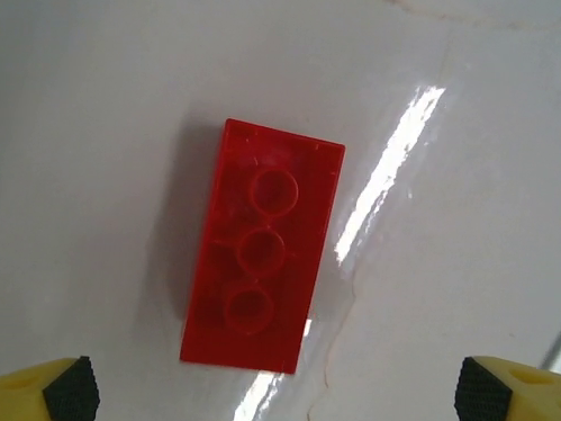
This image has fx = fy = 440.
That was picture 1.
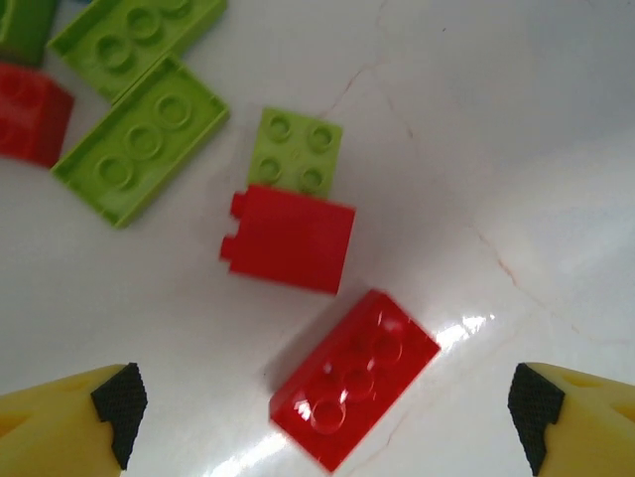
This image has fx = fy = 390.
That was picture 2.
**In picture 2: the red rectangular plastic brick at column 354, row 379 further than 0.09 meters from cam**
yes

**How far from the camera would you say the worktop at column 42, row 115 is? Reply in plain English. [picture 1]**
0.120 meters or so.

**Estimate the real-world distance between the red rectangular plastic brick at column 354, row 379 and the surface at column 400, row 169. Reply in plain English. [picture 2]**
Around 0.090 meters.

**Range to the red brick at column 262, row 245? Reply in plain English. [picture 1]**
It's roughly 0.117 meters from the lens.

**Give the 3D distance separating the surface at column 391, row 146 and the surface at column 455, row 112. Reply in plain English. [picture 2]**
Best guess: 0.035 meters.

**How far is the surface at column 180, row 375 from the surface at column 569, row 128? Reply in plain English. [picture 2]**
Around 0.207 meters, point to point.

